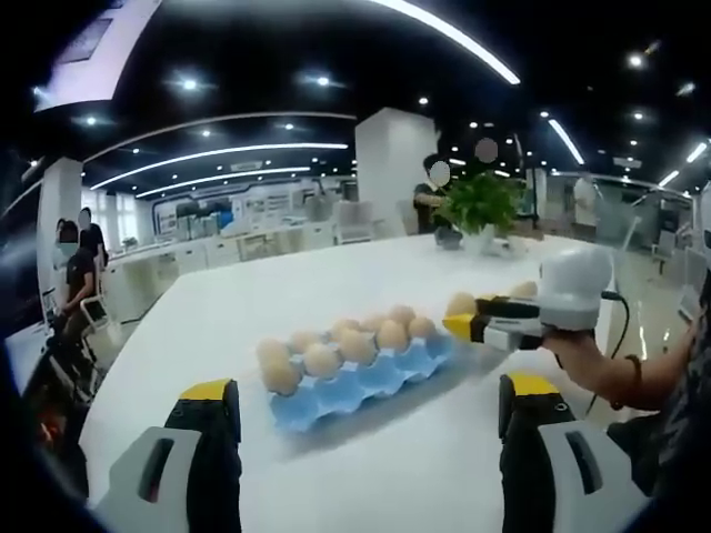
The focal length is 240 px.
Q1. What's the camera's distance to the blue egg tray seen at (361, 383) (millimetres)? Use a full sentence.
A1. The estimated depth of the blue egg tray seen at (361, 383) from the camera is 231 millimetres.

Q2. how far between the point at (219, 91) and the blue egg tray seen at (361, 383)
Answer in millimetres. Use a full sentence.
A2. Going straight from the point at (219, 91) to the blue egg tray seen at (361, 383) covers 3957 millimetres.

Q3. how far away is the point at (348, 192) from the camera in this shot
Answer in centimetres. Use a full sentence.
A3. The z-distance from the camera to the point at (348, 192) is 590.3 centimetres.

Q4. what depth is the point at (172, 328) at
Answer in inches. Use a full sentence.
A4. Seen from the camera, the point at (172, 328) lies at a depth of 15.4 inches.

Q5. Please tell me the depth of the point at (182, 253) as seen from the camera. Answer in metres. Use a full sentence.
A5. The point at (182, 253) lies at roughly 2.032 metres from the camera.

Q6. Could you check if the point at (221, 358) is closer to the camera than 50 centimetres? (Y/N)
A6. Y

